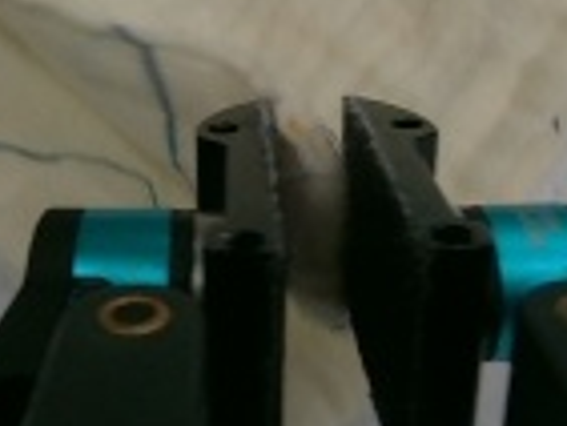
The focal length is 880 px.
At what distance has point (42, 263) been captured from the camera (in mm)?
81

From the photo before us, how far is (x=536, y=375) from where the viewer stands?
6.8cm

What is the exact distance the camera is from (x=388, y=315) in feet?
0.281

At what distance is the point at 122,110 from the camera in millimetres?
134

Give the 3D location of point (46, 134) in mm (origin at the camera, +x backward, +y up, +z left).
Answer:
(-135, 12, 38)

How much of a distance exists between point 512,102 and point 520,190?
0.063 feet

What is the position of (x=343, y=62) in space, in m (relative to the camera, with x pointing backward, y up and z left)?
(-0.147, 0.026, -0.010)

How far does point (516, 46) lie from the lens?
0.151 meters

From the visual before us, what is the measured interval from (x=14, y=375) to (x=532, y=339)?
40 mm

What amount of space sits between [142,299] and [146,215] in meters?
0.016

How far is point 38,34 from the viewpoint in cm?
14.1

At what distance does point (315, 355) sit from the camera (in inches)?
4.32

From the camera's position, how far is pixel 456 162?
13.4cm

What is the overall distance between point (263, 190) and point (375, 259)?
0.014 m

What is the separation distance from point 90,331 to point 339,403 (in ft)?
0.161

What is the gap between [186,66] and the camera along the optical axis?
0.432ft

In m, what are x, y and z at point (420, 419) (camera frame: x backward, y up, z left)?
(-0.081, -0.018, -0.012)
